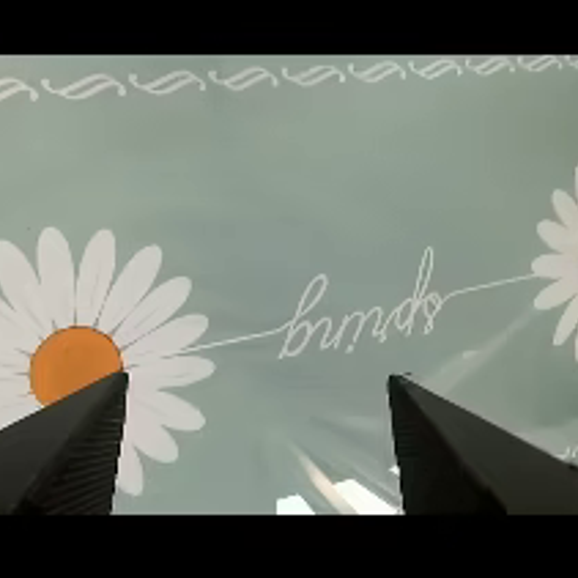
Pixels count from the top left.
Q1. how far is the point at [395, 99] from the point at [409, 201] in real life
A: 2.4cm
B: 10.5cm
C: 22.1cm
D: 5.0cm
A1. D

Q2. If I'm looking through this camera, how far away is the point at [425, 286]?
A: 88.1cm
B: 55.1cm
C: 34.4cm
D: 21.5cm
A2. C

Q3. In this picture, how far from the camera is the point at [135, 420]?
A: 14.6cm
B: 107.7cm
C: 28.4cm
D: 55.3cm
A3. C

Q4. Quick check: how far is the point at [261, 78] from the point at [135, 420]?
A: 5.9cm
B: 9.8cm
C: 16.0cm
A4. C

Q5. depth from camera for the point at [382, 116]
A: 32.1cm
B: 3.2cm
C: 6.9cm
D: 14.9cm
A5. A

